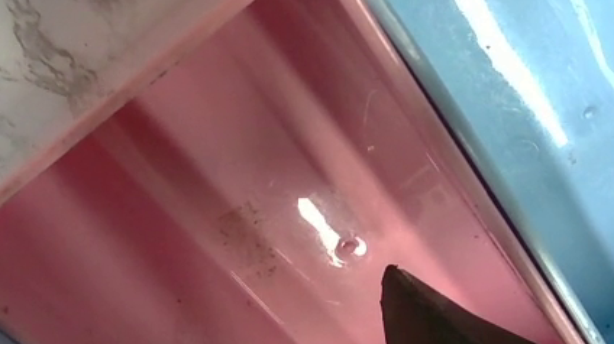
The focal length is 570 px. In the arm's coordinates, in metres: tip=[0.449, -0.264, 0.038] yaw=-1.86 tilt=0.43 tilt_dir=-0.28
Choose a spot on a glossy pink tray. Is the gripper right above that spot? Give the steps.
Glossy pink tray: at (212, 237)
Going straight down, the gripper lands at: (243, 247)
Offset right in the image ≈ -0.008 m
Offset up in the image ≈ 0.004 m
Image right, in the arm's axes = (cos(yaw), sin(yaw)) = (cos(-1.86), sin(-1.86)) = (-0.285, -0.958)
Image up, in the arm's axes = (-sin(yaw), cos(yaw)) = (0.958, -0.285)
Move = offset right × image right + offset up × image up = -0.008 × (-0.285, -0.958) + 0.004 × (0.958, -0.285) = (0.006, 0.007) m
New position = tip + move = (0.449, -0.264) + (0.006, 0.007) = (0.455, -0.257) m
Length of the move = √(0.006² + 0.007²) = 0.009 m
Lined up (within 0.02 m)? 0.009 < 0.02, so yes
